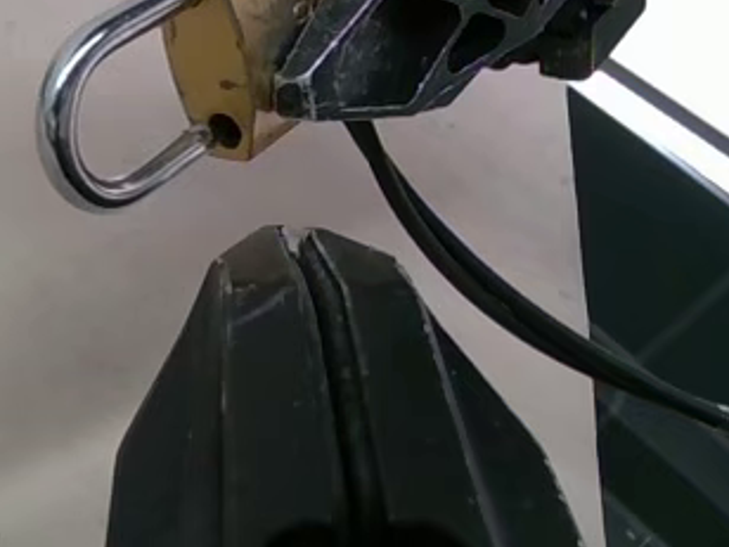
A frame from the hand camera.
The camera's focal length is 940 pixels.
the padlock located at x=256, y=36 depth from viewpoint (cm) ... 9.8
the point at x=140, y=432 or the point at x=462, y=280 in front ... point at x=140, y=432
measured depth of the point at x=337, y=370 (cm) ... 7.3
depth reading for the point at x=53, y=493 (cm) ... 19.1
